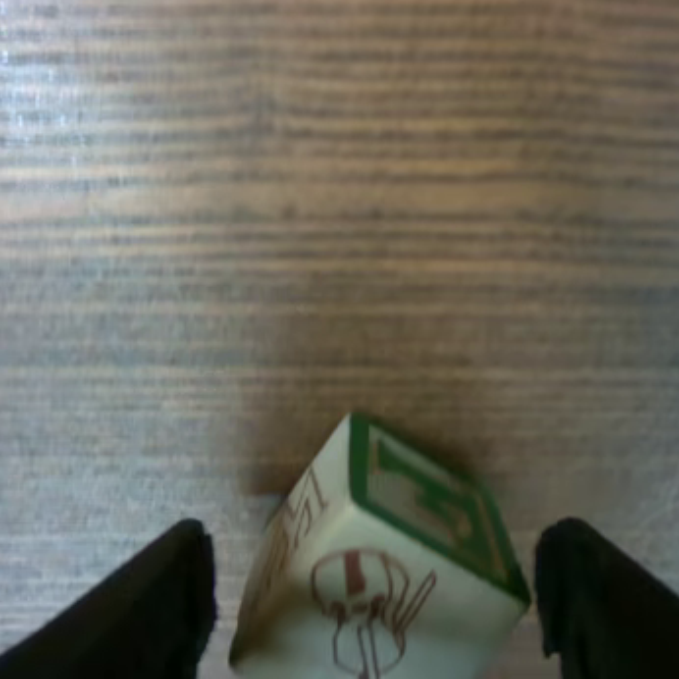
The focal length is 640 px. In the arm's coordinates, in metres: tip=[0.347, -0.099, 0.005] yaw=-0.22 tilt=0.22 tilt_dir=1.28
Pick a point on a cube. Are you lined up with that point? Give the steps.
Cube: pixel (387, 591)
Where the gripper would land: (380, 552)
Error right in the image ~ 0.001 m
Error up in the image ~ 0.001 m
Image right, in the arm's axes = (cos(yaw), sin(yaw)) = (cos(-0.22), sin(-0.22)) = (0.976, -0.218)
Image up, in the arm's axes = (-sin(yaw), cos(yaw)) = (0.218, 0.976)
Move = error right * image right + error up * image up = 0.001 * (0.976, -0.218) + 0.001 * (0.218, 0.976) = (0.001, 0.001) m
New position = tip + move = (0.347, -0.099) + (0.001, 0.001) = (0.348, -0.098) m
Length of the move = sqrt(0.001**2 + 0.001**2) = 0.001 m
Lined up (within 0.02 m)? 0.001 < 0.02, so yes
